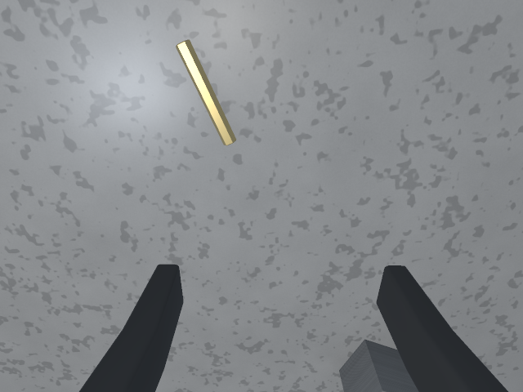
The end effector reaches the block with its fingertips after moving 7.1cm to the right, 11.6cm down and 4.4cm forward.
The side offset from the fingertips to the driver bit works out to 3.4cm to the left.
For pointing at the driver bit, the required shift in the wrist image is up.
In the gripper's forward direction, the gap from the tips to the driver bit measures 6.5cm.
